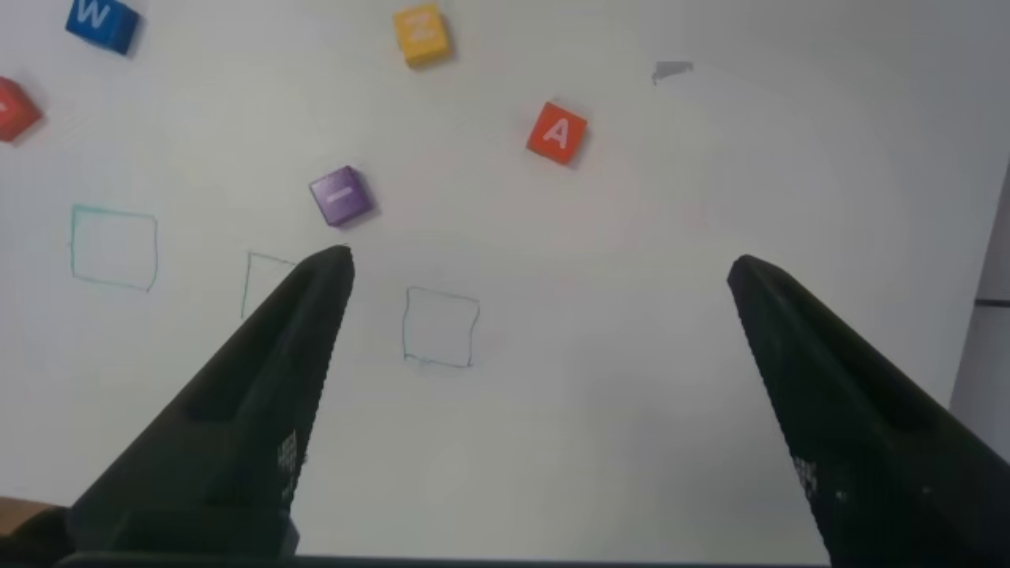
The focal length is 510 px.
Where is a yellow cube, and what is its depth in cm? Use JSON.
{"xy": [422, 37], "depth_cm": 32.6}
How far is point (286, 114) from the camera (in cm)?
34.4
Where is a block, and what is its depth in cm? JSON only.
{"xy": [559, 128], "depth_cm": 33.1}
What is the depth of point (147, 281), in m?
0.349
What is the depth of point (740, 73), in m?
0.346
